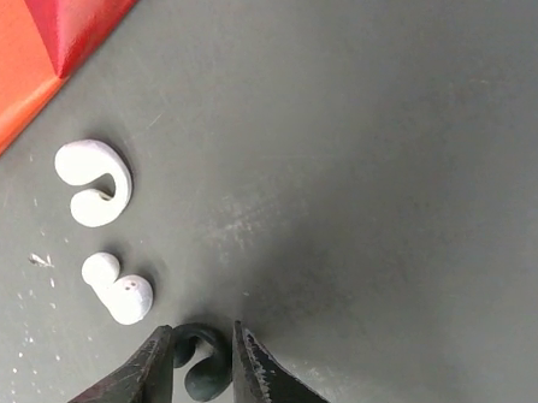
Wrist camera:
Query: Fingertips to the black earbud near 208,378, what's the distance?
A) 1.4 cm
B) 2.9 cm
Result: A) 1.4 cm
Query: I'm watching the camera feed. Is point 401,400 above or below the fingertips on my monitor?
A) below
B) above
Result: A) below
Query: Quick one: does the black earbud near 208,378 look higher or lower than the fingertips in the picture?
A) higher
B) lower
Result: B) lower
